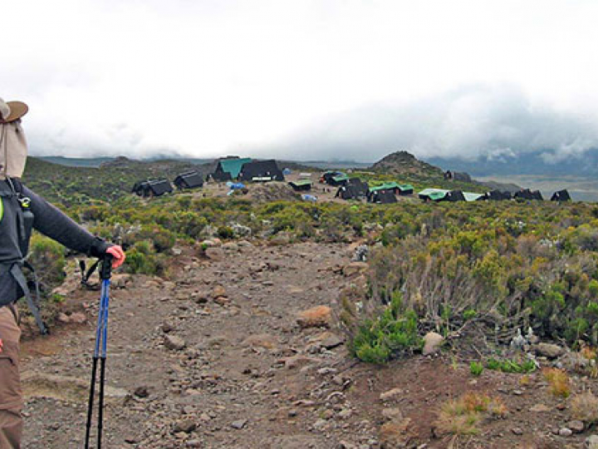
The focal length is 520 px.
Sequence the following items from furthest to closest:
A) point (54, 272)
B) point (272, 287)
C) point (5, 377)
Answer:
point (272, 287) > point (54, 272) > point (5, 377)

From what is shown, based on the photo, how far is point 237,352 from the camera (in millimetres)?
6776

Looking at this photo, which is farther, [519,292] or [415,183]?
[415,183]

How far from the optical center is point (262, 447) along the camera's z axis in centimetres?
410

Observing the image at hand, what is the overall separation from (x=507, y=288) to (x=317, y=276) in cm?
549

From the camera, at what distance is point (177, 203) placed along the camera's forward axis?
105 ft

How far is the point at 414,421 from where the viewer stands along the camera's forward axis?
404 cm

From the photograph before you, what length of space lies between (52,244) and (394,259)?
220 inches

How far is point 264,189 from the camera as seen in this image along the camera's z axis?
4269 centimetres

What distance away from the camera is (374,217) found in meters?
23.9

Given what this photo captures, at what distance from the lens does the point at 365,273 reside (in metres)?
8.00

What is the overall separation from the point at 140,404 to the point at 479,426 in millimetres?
3061

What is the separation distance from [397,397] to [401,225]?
10577mm

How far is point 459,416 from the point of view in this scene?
150 inches

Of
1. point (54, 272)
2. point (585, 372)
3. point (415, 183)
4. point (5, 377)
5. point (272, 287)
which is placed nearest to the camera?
point (5, 377)

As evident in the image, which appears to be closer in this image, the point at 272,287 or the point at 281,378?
the point at 281,378

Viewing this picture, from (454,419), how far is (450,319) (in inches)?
74.3

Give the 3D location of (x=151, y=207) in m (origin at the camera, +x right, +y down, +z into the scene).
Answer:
(-8.55, -0.99, 29.85)

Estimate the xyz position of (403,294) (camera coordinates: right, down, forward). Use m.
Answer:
(1.21, 0.81, 6.05)

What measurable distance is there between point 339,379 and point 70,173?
73.2m

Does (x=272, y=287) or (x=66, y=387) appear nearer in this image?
(x=66, y=387)

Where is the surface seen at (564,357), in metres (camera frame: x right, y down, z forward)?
(2.38, 1.19, 4.72)

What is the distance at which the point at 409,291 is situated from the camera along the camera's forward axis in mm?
5966
